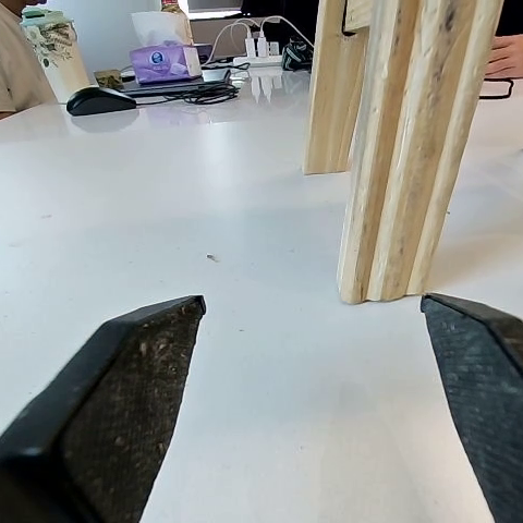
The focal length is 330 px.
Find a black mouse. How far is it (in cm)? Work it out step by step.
Location: (99, 99)
Endpoints: (67, 103), (127, 95)
Apparent span = √((127 - 67)² + (103 - 95)²) = 61 px
Actual span ≈ 10.5 cm
Distance from the camera = focal length · actual span / apparent span = 330 · 10.5 / 61 = 56.8 cm
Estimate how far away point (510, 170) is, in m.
0.277
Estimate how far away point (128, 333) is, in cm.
6.6
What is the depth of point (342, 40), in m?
0.218
